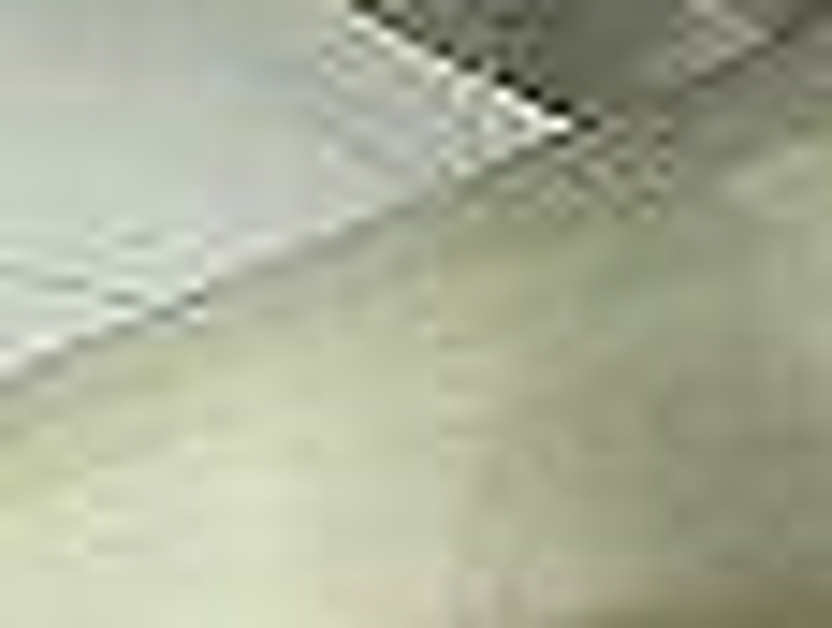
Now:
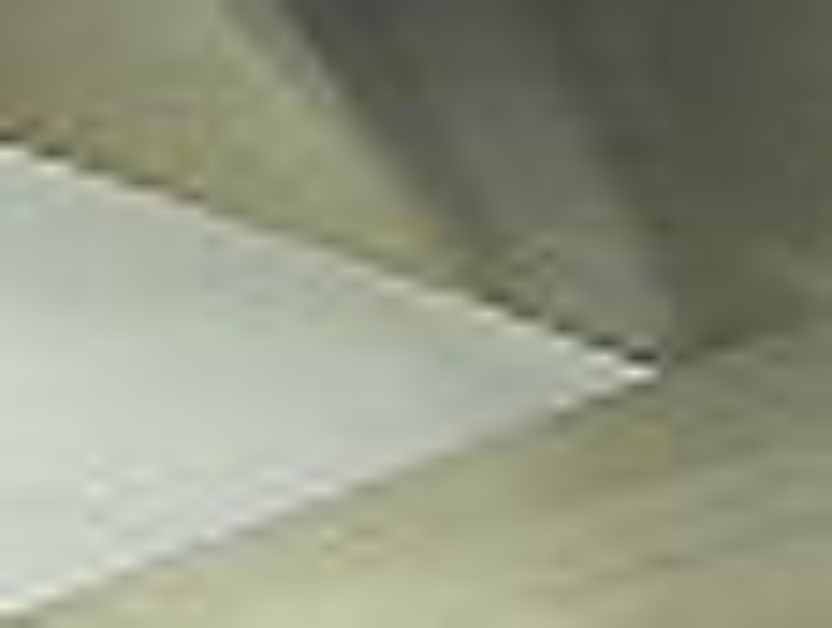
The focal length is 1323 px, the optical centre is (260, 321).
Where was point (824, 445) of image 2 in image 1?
[707, 189]
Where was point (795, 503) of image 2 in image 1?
[682, 239]
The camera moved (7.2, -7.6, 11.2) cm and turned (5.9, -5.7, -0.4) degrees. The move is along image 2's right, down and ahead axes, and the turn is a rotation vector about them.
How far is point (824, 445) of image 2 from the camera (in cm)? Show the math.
Match in image 1: (707, 189)
Lens distortion: small
With the camera's turn undone = (707, 189) rotated by (-5.9, 5.7, 0.4) degrees = (857, 327)
Parallax in y = 327 − 445 = -118 px
Pixels from centre = 327 − 321 = 6 px
Depth = (focal length × move down − pixels from centre × move ahead) / parallax = (1323 × (-7.6) − 6 × 11.2) / (-118) = (-10054.8 − 67.2) / (-118) = -10122 / (-118) = 85.8 cm
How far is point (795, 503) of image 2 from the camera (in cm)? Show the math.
Match in image 1: (682, 239)
Lens distortion: small
With the camera's turn undone = (682, 239) rotated by (-5.9, 5.7, 0.4) degrees = (832, 378)
Parallax in y = 378 − 503 = -125 px
Pixels from centre = 378 − 321 = 57 px
Depth = (focal length × move down − pixels from centre × move ahead) / parallax = (1323 × (-7.6) − 57 × 11.2) / (-125) = (-10054.8 − 638.4) / (-125) = -10693.2 / (-125) = 85.5 cm
